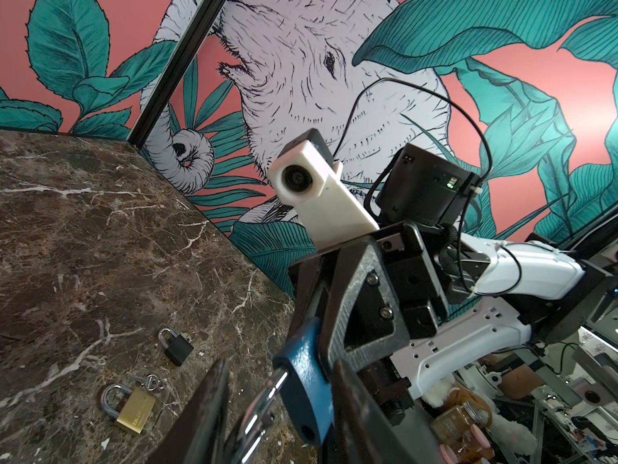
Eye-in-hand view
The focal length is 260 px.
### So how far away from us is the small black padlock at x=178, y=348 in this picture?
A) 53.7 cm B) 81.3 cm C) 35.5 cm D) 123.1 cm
C) 35.5 cm

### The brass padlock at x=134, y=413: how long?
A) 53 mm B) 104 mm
A) 53 mm

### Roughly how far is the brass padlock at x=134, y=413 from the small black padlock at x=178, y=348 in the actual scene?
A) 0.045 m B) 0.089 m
B) 0.089 m

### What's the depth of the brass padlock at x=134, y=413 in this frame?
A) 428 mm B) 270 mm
B) 270 mm

